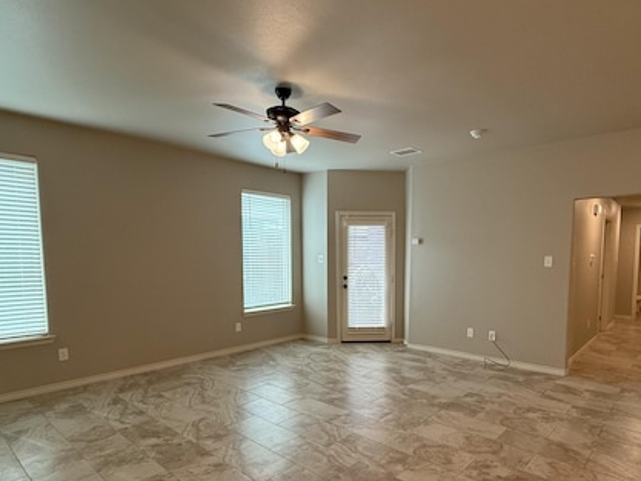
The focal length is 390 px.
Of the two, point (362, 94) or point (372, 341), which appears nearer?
point (362, 94)

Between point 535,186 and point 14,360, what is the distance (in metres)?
5.75

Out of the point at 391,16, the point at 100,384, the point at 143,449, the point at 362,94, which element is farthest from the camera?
the point at 100,384

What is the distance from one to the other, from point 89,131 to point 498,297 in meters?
5.01

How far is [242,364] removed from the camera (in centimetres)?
494

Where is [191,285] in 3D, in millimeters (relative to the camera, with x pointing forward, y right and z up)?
(5240, -1648, -628)

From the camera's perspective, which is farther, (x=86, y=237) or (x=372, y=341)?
(x=372, y=341)

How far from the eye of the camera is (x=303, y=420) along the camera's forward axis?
3.17m

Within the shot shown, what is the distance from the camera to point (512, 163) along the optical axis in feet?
15.2

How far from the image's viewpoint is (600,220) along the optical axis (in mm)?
5811

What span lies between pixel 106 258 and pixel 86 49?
239 cm

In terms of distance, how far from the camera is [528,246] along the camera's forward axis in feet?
14.7

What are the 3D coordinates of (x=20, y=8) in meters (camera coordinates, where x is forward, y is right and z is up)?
(2.43, -1.56, 1.20)

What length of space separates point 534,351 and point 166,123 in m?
4.78

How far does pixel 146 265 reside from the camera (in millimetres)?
4846

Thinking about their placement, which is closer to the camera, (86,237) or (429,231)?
(86,237)

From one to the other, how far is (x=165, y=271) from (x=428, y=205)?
3567 mm

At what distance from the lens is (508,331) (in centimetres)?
457

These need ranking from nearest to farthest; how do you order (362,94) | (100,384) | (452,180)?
(362,94) → (100,384) → (452,180)

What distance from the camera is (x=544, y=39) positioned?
238 cm

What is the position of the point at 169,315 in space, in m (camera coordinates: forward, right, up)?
(5.01, -1.85, -0.99)

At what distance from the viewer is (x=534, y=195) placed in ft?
14.6

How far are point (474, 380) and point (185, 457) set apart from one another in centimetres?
299
